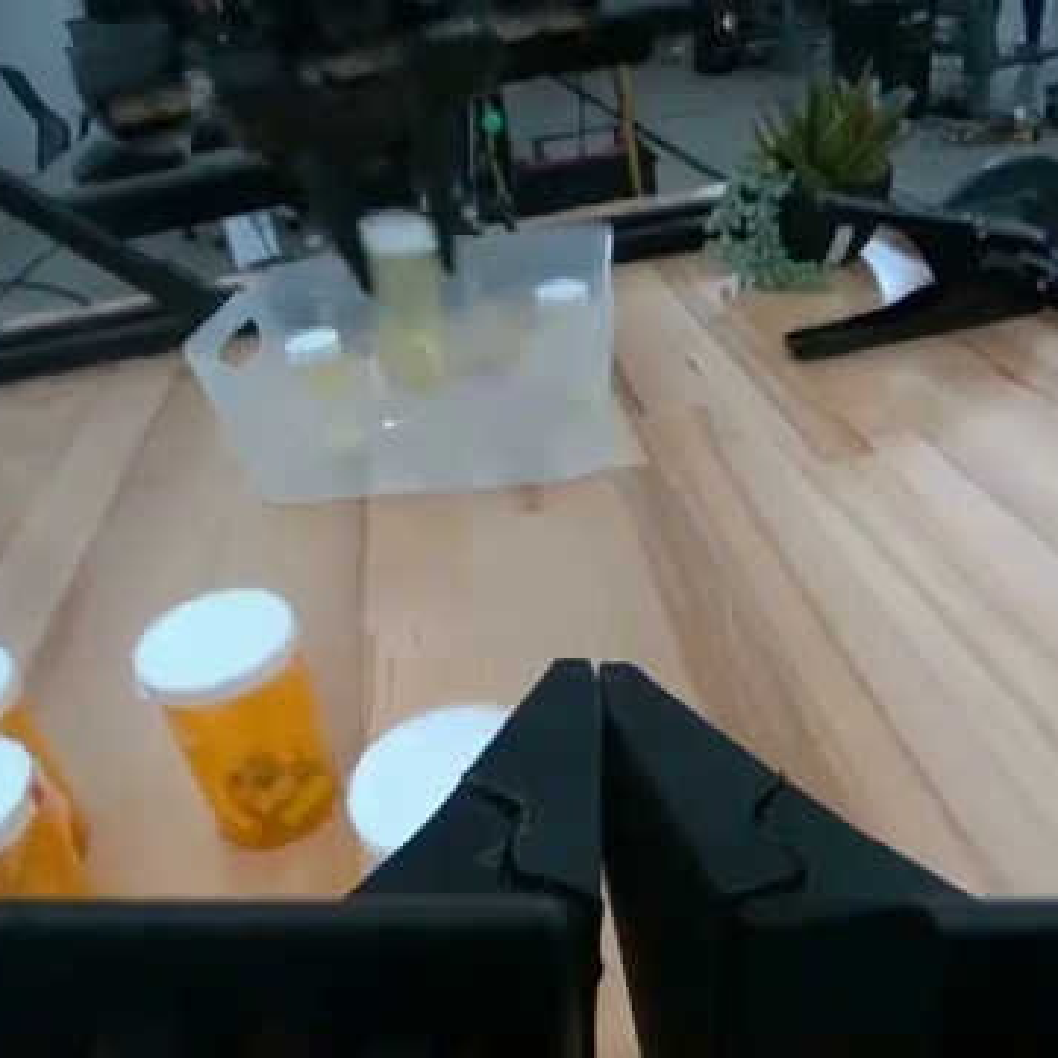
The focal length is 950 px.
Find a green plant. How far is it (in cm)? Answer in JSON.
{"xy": [830, 136], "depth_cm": 58.5}
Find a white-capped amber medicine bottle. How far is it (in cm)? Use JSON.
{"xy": [221, 674], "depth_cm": 25.1}
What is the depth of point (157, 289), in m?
0.680
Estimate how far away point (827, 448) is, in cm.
43.7
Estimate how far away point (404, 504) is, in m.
0.450
